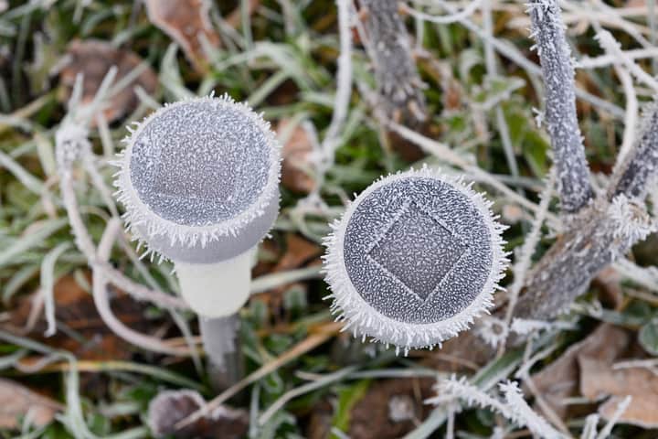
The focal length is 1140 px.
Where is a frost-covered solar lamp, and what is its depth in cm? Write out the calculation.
Position in the image: (203, 195)
Opposite edges: (192, 100), (216, 315)
Size in the image = sqrt((216 - 192)**2 + (315 - 100)**2) = 216 px
Actual size ~ 7.4 cm
Depth = focal length * actual size / size in the image = 1140 * 7.4 / 216 = 39.1 cm
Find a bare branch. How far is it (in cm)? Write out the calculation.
Position in the image: (583, 254)
Opposite edges: (517, 316), (638, 203)
Size in the image = sqrt((638 - 517)**2 + (316 - 203)**2) = 166 px
Actual size ~ 7.0 cm
Depth = focal length * actual size / size in the image = 1140 * 7.0 / 166 = 48.1 cm
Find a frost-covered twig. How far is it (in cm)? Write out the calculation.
Position in the image: (528, 248)
Opposite edges: (504, 323), (552, 171)
Size in the image = sqrt((552 - 504)**2 + (323 - 171)**2) = 159 px
Actual size ~ 7.2 cm
Depth = focal length * actual size / size in the image = 1140 * 7.2 / 159 = 51.6 cm
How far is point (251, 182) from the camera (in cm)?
38.2
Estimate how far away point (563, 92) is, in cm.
44.3
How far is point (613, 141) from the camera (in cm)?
63.5
